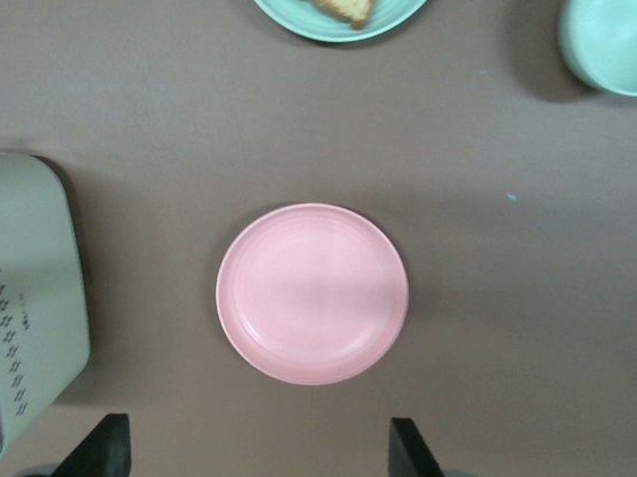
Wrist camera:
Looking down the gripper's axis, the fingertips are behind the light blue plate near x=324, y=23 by 26 cm.
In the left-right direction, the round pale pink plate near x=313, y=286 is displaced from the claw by 4 cm to the right.
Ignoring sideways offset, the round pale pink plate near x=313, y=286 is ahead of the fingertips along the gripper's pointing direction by 32 cm.
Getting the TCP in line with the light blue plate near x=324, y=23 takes 4 cm to the right and 27 cm up.
